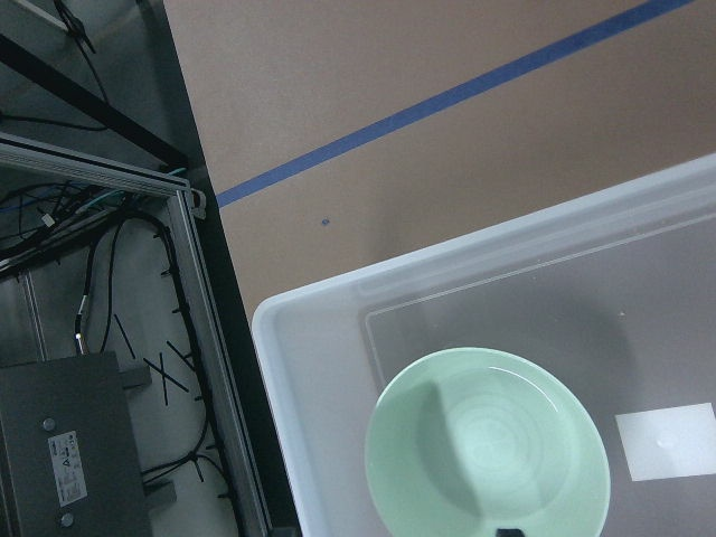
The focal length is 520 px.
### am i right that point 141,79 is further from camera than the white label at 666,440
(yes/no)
Yes.

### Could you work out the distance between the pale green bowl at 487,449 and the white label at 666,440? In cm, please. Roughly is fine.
9 centimeters.

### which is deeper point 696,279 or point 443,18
Point 443,18.

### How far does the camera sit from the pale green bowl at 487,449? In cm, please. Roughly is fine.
30 centimeters.

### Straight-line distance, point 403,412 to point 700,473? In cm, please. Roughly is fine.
15 centimeters.

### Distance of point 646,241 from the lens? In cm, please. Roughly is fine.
27 centimeters.

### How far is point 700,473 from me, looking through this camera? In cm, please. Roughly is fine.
26 centimeters.

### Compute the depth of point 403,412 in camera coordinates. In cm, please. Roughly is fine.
31 centimeters.

